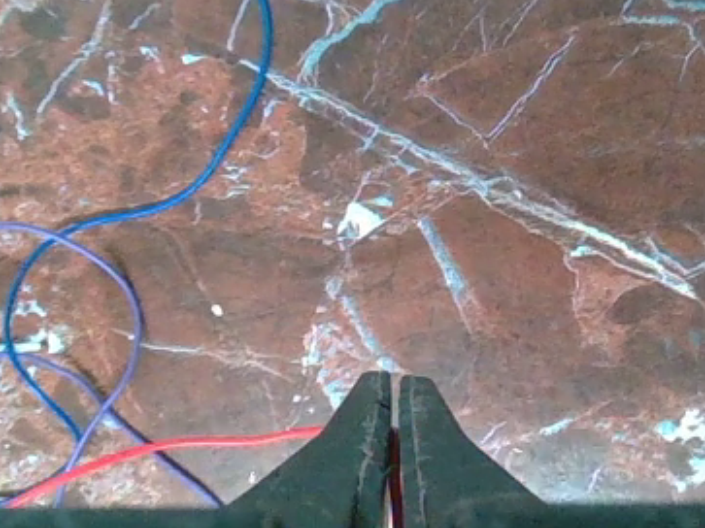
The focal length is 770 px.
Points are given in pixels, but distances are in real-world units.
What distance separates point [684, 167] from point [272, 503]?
Approximately 151 mm
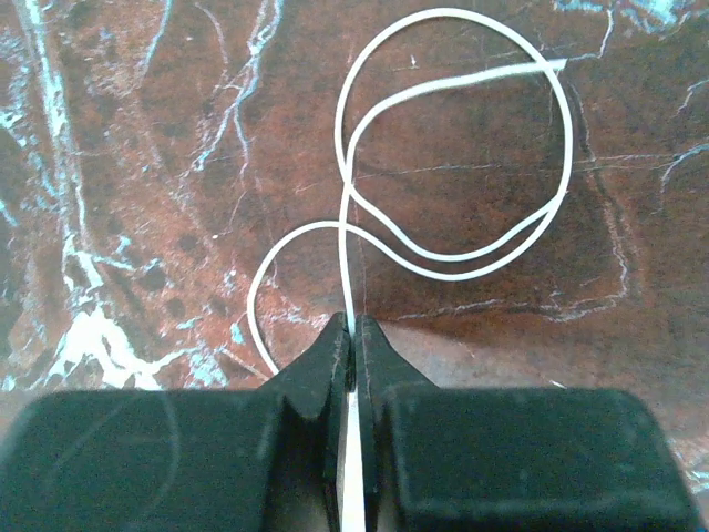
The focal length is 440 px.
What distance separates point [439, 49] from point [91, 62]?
Approximately 138 mm
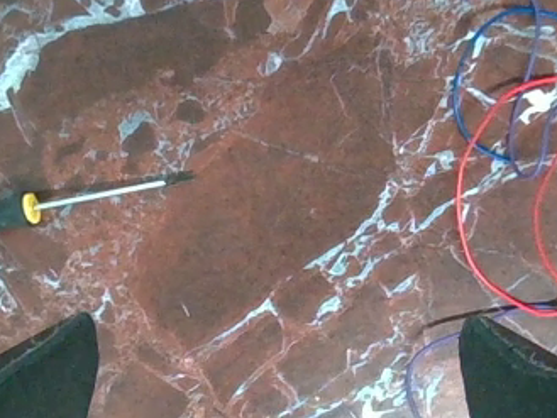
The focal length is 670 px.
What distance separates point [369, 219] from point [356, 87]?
Approximately 59 mm
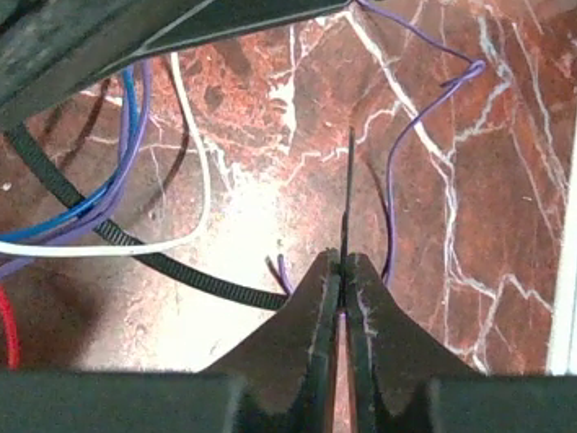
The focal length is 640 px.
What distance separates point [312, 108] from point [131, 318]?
Approximately 97 mm
